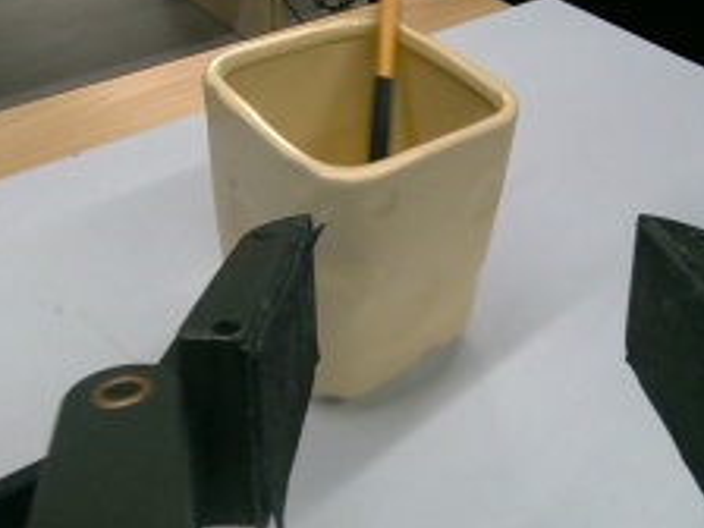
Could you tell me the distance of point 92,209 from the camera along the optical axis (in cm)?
33.1

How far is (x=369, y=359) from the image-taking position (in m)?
0.239

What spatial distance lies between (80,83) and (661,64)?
140.6 centimetres

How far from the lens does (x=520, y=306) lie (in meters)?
0.297

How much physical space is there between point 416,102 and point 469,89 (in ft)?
0.094

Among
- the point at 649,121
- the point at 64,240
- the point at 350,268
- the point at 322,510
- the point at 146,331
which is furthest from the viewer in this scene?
the point at 649,121

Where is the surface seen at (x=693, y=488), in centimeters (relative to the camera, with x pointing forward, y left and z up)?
(23.6, -12.1, -8.0)

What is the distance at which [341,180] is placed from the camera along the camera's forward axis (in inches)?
7.07

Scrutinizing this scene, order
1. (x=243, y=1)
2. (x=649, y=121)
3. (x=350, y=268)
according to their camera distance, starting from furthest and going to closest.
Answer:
(x=243, y=1), (x=649, y=121), (x=350, y=268)

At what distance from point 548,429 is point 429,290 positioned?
7.3cm

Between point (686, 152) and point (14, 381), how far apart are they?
0.363 meters

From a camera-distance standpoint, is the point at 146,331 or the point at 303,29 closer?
the point at 303,29

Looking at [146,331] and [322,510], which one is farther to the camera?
[146,331]

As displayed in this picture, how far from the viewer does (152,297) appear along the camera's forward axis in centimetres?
29.3

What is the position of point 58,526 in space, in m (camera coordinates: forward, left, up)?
(0.055, 0.022, -0.020)

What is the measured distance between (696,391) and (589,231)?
0.265 m

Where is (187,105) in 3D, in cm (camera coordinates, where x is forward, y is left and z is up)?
(43.7, 10.4, 10.1)

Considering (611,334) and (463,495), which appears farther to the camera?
(611,334)

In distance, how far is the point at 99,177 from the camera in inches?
13.68

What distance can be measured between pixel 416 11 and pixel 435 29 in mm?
37

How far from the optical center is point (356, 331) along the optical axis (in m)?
0.223

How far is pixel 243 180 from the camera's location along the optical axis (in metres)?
0.214

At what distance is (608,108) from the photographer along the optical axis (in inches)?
16.52
